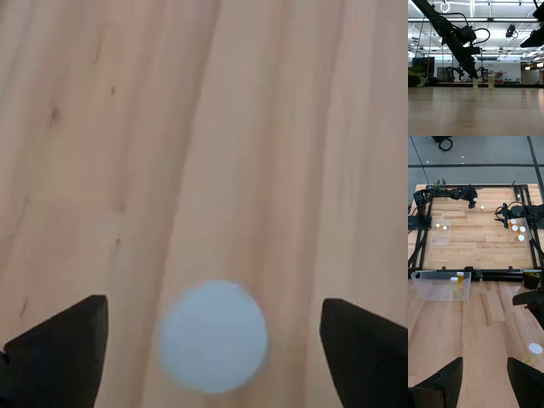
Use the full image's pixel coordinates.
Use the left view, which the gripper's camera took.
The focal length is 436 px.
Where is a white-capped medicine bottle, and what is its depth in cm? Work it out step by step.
Pixel: (212, 337)
Edge pixels: (159, 336), (267, 336)
Span in the image = 267 − 159 = 108 px
Actual span ≈ 2.5 cm
Distance = focal length × actual span / span in the image = 436 × 2.5 / 108 = 10.1 cm
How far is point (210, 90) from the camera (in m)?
0.187
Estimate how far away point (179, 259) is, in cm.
16.8
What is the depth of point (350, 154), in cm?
17.0
